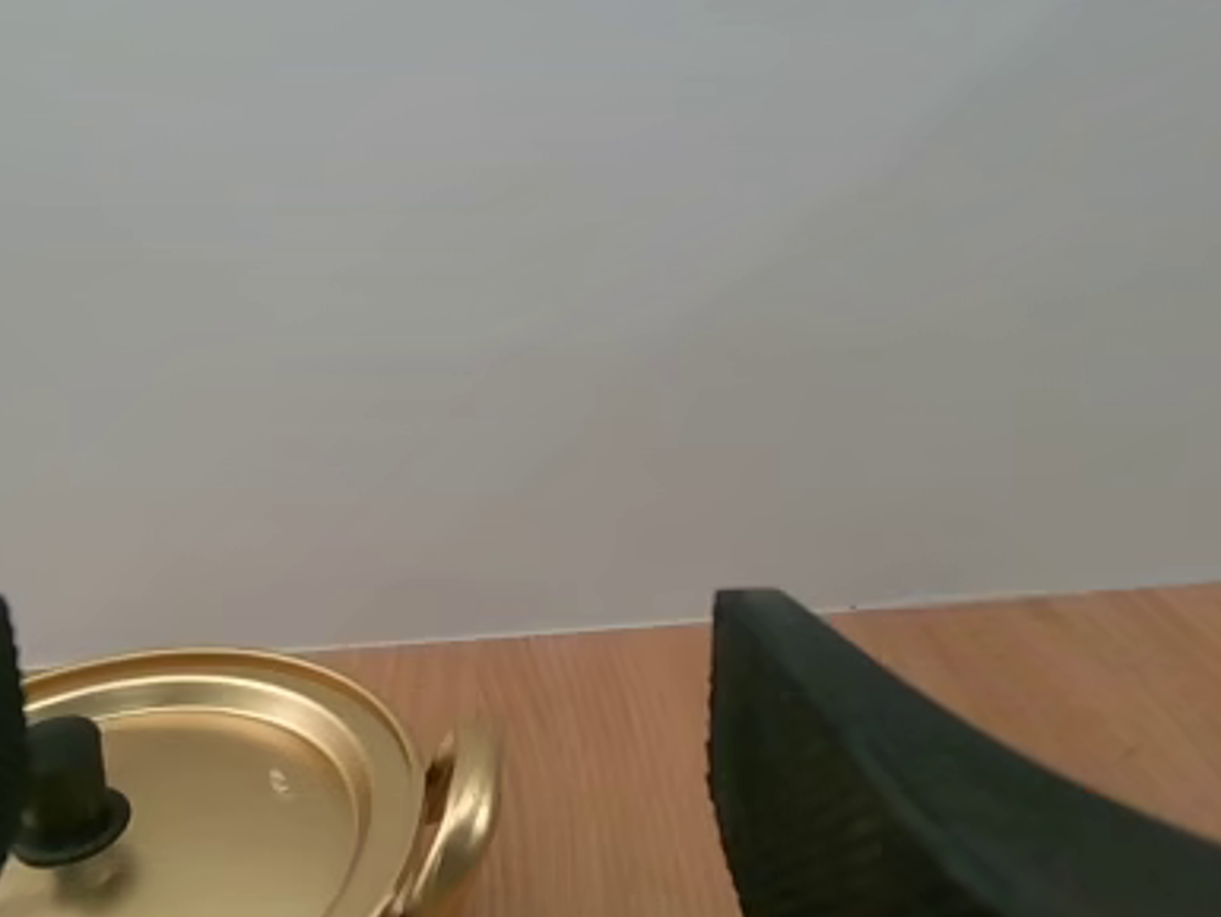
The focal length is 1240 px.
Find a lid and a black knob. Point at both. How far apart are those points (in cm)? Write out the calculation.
Lid: pixel (198, 899), depth ≈ 27.0 cm
Black knob: pixel (77, 813), depth ≈ 27.9 cm
Difference in the image plane ≈ 3.3 cm
Depth difference = 27.9 − 27.0 = 0.9 cm
Straight-line distance = √(difference in the image plane² + depth difference²) = √(3.3² + 0.9²) = 3.4 cm
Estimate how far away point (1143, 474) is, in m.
0.488
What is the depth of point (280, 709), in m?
0.341
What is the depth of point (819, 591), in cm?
50.5
